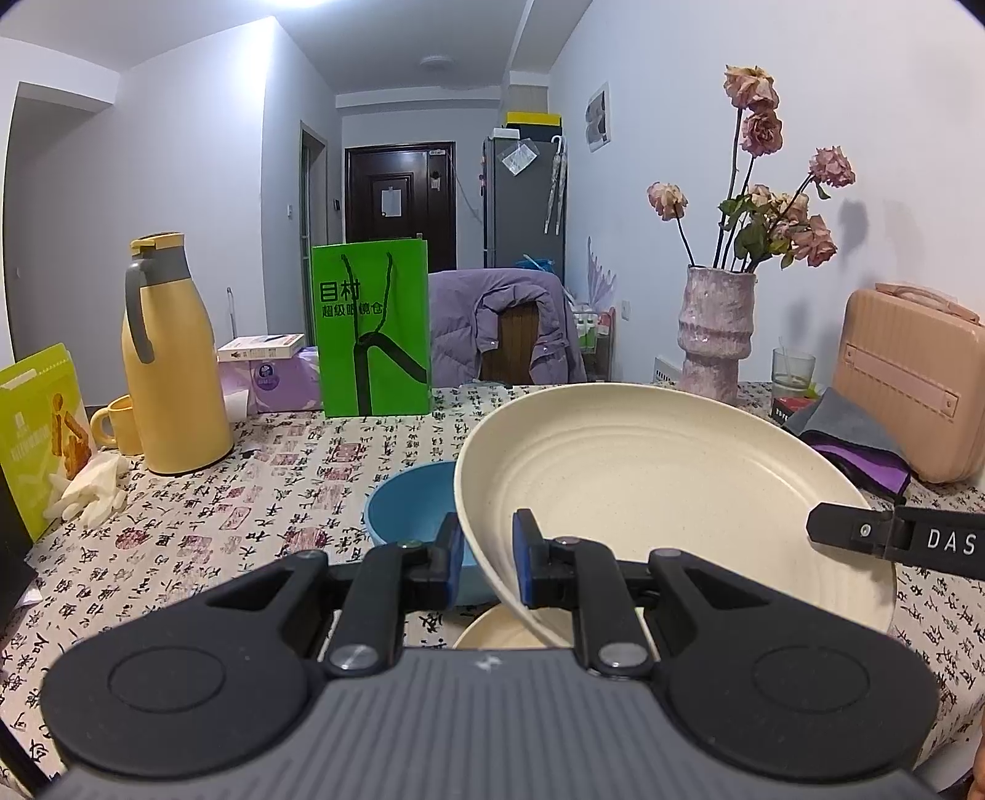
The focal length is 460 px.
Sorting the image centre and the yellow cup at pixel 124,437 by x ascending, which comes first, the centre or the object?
The object
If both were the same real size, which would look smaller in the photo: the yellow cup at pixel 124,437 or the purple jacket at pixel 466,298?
The purple jacket
